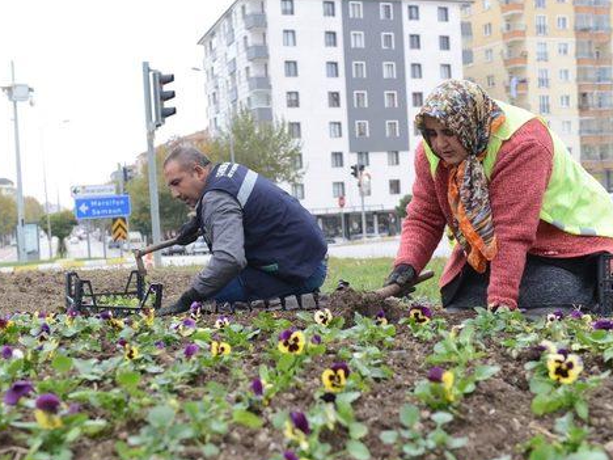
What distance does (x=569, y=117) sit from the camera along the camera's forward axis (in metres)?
70.1

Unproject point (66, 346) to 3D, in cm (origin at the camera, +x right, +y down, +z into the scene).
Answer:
(-89, 43, 302)

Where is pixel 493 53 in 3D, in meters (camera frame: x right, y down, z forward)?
(16.03, -15.19, 70.03)

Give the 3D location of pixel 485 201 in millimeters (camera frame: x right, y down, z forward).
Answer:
(834, -134, 3802)

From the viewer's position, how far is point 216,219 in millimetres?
4391

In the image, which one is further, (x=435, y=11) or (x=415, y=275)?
(x=435, y=11)

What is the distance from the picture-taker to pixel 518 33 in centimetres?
6767

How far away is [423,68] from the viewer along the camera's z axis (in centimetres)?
6228

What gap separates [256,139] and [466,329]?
44.2 m

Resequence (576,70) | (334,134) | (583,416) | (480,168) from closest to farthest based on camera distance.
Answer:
(583,416) < (480,168) < (334,134) < (576,70)

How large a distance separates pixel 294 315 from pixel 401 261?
0.72 metres

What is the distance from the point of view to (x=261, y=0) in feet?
195

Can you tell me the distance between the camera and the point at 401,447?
6.20 feet

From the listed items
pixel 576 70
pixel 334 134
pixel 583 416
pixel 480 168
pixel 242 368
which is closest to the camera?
pixel 583 416

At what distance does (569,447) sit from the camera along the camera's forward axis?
1.85 metres

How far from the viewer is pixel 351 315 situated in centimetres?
372

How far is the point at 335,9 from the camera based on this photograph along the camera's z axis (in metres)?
59.9

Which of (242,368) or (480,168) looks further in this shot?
(480,168)

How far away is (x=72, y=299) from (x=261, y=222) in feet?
4.35

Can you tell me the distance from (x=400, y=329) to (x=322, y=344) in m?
0.65

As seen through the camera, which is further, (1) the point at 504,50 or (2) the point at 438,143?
(1) the point at 504,50

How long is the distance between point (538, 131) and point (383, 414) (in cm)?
222

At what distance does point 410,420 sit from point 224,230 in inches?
101
